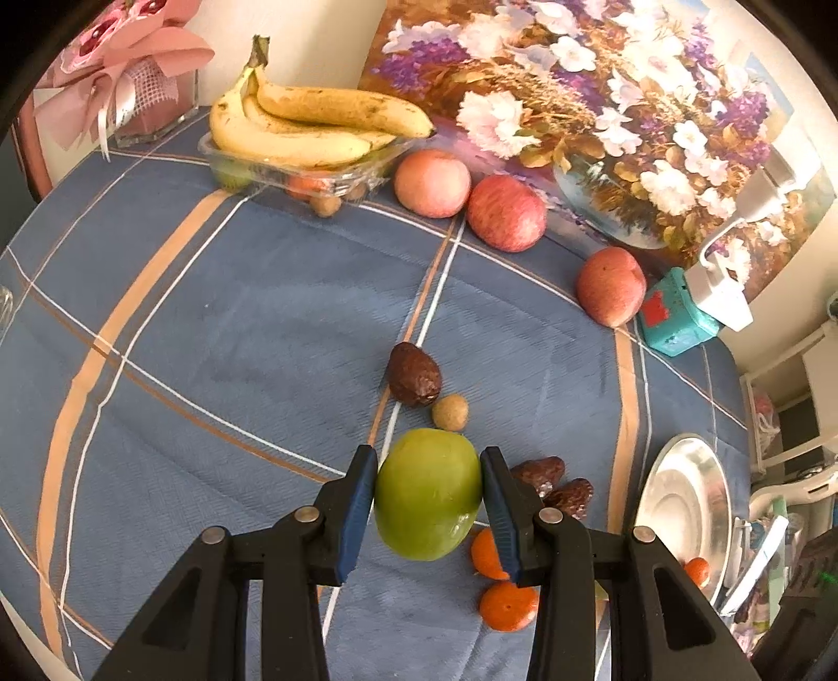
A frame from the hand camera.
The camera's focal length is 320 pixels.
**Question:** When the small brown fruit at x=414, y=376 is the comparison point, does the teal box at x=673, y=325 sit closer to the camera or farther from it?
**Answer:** Farther

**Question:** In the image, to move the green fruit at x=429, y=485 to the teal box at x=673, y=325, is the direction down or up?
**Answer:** Up

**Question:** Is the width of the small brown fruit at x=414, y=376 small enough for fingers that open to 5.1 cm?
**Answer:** Yes

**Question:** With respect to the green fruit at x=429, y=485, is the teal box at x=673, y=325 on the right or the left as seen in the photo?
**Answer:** Right

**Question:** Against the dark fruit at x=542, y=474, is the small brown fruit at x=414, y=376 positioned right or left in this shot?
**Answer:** Left

